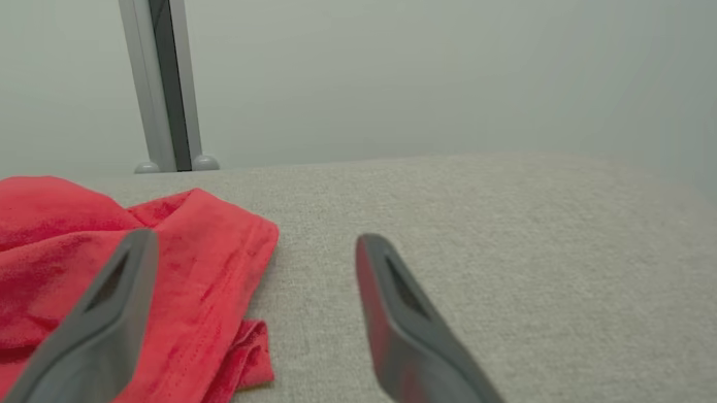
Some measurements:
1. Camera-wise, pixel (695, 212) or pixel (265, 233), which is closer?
Pixel (265, 233)
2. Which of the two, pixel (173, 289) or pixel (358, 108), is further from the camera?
Pixel (358, 108)
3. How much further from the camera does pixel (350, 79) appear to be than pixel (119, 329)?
621 mm
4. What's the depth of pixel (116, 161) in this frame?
677 mm
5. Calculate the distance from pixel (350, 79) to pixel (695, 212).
435 mm
